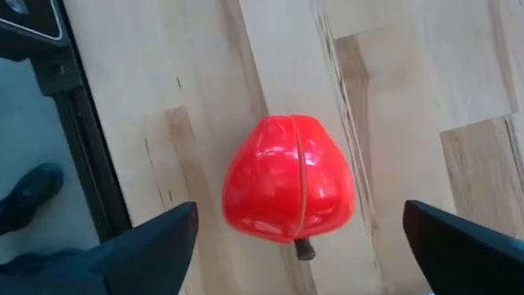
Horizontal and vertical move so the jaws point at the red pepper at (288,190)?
left: 4 mm / up: 3 mm
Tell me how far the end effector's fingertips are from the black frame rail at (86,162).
136 mm
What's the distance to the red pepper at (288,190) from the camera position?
120 mm
